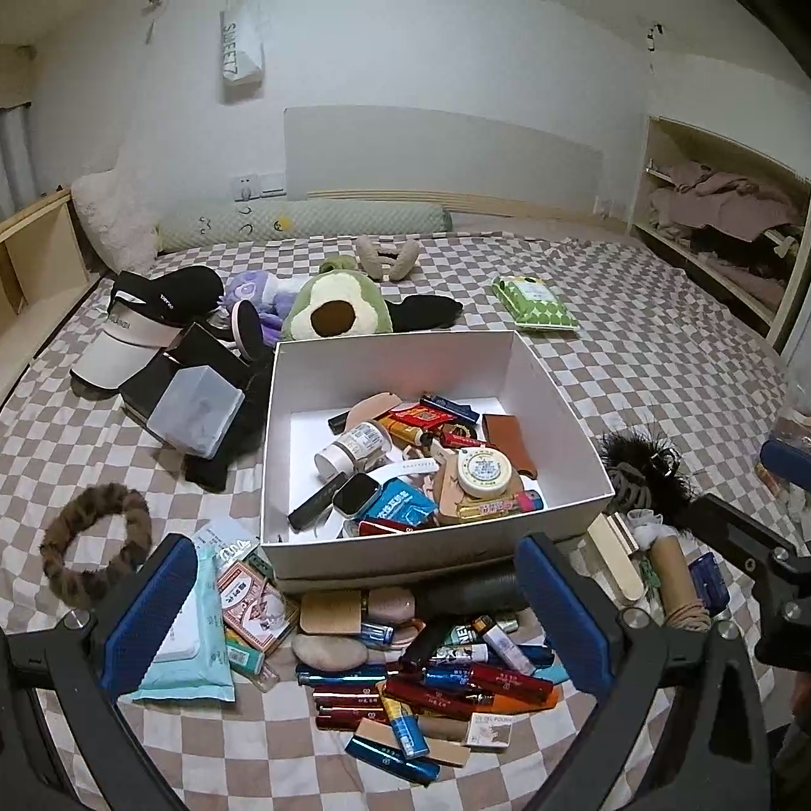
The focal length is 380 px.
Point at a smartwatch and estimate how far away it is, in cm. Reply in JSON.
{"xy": [357, 496], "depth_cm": 36.4}
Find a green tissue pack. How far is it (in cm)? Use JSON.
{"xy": [534, 303], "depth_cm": 64.6}
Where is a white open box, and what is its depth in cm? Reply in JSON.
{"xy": [556, 403], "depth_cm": 37.8}
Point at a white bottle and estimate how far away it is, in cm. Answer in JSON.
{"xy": [354, 443], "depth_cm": 41.9}
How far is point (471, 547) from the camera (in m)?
0.300
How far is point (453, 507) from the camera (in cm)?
33.8
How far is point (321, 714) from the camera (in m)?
0.257
